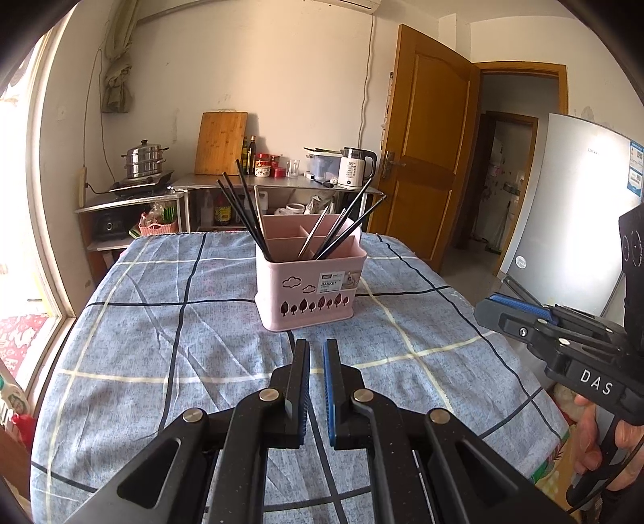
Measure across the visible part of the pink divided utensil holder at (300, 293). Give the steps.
Actual size ≈ 17.0 cm
Edge pixels: (310, 215), (310, 325)
Size in the image = 325 - 215 = 110 px
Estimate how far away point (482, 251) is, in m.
3.120
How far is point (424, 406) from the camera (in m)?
0.257
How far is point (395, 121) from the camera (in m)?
1.240
